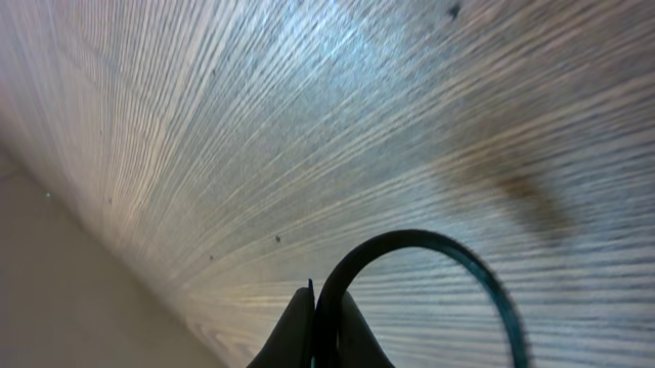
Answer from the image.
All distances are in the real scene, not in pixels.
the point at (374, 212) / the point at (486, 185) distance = 0.05 metres.
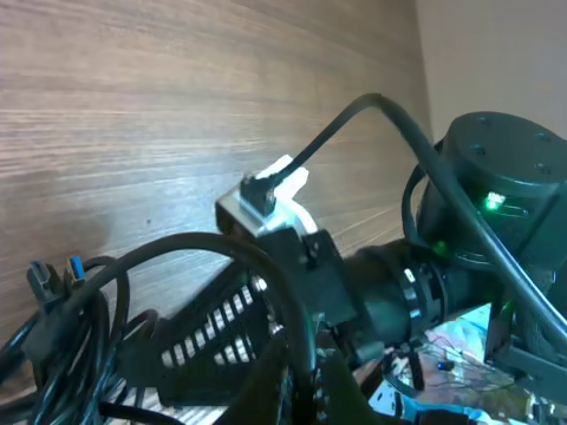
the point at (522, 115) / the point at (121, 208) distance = 0.77 metres.
